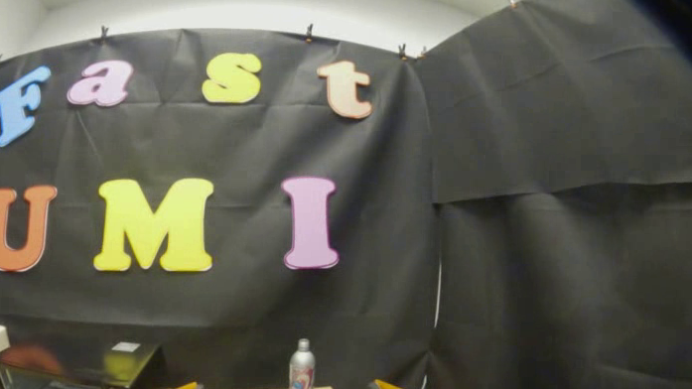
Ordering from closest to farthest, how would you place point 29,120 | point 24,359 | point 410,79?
point 24,359 < point 29,120 < point 410,79

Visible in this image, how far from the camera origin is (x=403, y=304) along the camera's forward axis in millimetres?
1051

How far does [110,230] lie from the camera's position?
0.760m

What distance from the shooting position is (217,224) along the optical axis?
91.5cm

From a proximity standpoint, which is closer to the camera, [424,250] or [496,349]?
[496,349]

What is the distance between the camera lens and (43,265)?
619 mm

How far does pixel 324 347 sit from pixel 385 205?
58.7cm

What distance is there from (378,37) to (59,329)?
72.78 inches

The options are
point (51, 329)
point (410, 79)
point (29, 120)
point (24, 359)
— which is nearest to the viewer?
point (24, 359)

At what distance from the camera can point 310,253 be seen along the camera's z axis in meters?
0.972

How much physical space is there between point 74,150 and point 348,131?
36.92 inches

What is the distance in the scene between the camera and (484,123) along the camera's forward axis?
0.971 m

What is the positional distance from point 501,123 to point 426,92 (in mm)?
468

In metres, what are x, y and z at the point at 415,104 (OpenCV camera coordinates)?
(0.300, -0.434, 1.275)

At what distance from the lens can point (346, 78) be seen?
119.7 centimetres

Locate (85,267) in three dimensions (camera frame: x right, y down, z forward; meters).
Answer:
(-0.761, 0.204, 0.693)

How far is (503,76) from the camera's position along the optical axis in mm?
877

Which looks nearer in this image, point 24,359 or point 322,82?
point 24,359

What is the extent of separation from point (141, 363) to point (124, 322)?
0.388 m

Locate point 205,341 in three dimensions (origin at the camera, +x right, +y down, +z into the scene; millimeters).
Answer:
(-410, 487, 783)

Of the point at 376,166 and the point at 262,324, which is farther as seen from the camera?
the point at 376,166

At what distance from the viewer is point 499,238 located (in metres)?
0.865

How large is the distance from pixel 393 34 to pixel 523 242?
4.123 ft
